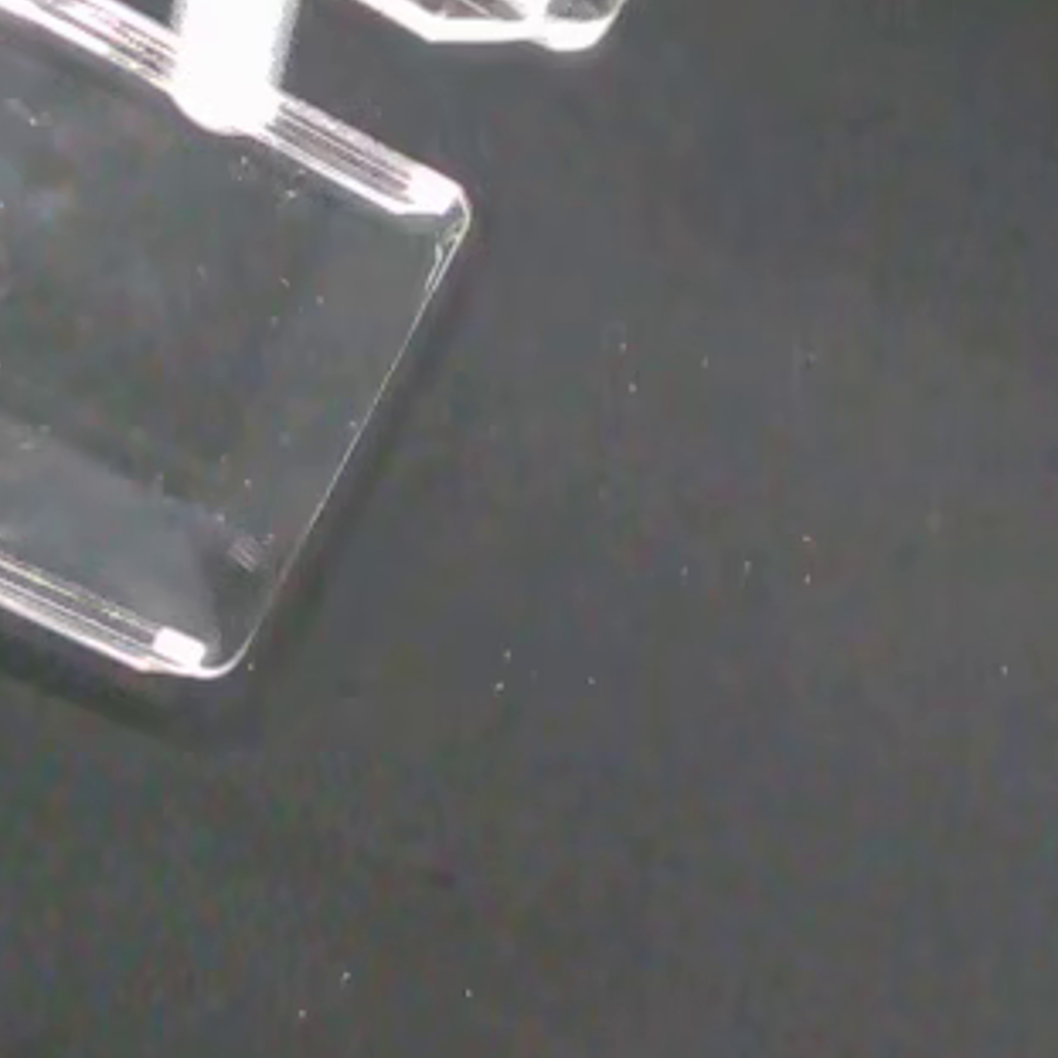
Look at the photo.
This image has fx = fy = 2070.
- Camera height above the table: 0.314 metres.
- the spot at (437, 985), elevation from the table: 0.000 metres.
